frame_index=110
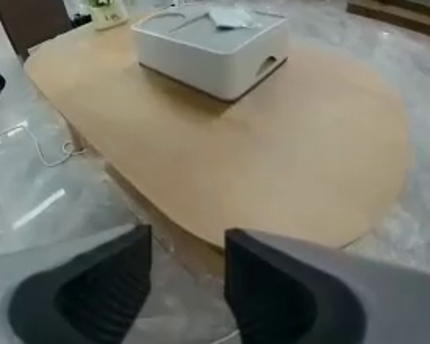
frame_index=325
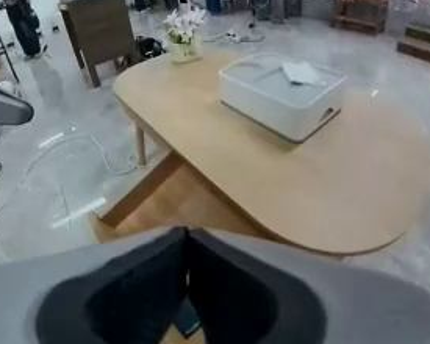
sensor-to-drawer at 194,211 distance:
55.7 centimetres
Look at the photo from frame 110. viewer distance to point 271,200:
26.0 centimetres
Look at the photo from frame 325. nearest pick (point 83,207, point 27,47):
point 83,207
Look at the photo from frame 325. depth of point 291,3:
293.6 centimetres
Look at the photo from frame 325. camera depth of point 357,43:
212.6 centimetres
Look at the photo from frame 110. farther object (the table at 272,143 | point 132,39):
point 132,39
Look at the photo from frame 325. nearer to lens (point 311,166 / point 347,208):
point 347,208
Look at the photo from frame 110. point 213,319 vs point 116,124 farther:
point 213,319
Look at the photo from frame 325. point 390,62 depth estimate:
177.0 centimetres
